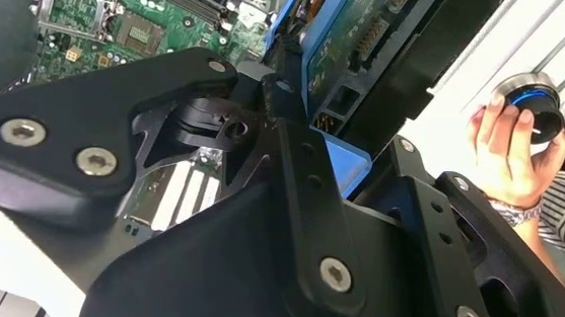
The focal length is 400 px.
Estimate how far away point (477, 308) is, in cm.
7.0
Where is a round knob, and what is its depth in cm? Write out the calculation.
Pixel: (547, 119)
Opposite edges: (513, 75), (557, 134)
Size in pixels = √((557 - 513)² + (134 - 75)²) = 74 px
True size ≈ 7.5 cm
Distance from the camera = focal length · true size / size in pixels = 400 · 7.5 / 74 = 40.5 cm
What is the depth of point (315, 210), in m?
0.07
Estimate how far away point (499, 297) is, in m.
0.09
